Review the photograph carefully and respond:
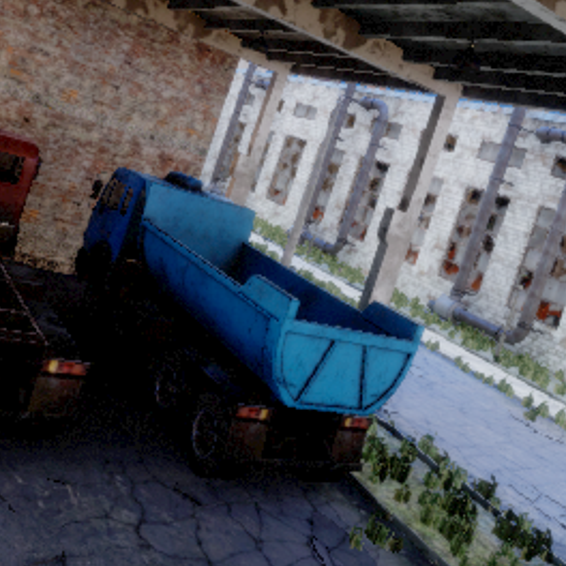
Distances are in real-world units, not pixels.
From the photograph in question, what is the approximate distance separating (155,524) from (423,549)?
450cm

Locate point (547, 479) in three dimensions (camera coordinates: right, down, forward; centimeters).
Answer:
(613, 433, 1783)

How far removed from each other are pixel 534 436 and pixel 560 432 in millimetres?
1640

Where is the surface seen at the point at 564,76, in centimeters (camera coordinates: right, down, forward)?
(455, -341, 1101)

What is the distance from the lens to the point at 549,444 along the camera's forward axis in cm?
2080

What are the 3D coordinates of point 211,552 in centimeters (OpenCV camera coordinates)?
(-98, 337, 978)

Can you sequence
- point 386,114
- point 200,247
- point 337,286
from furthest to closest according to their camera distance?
point 386,114, point 337,286, point 200,247

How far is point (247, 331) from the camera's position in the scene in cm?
1119

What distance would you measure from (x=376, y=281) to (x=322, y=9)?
6.07 m

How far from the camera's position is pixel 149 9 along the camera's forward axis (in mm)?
17492

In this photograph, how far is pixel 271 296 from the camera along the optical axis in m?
10.5

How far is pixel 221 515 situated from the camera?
1072cm

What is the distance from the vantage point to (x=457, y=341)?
30.6 m

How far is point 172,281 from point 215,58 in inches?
361

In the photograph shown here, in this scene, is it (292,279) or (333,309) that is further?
(292,279)

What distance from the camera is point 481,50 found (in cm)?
1220

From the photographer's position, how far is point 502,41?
1043 centimetres

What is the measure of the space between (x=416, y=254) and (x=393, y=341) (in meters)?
32.7

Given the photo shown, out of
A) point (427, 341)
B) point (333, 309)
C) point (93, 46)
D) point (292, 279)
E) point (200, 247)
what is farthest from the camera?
point (427, 341)

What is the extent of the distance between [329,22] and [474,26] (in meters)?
3.02

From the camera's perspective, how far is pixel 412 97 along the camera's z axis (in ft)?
134

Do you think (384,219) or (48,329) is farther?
(384,219)
